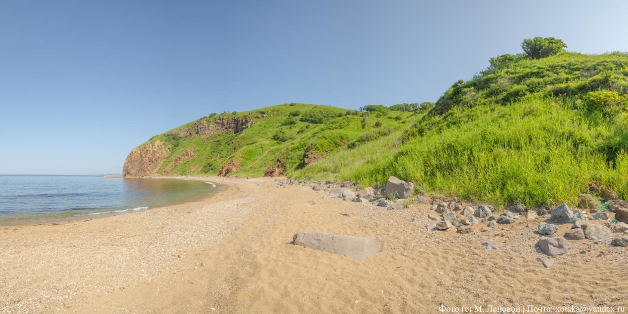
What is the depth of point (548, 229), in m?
4.773
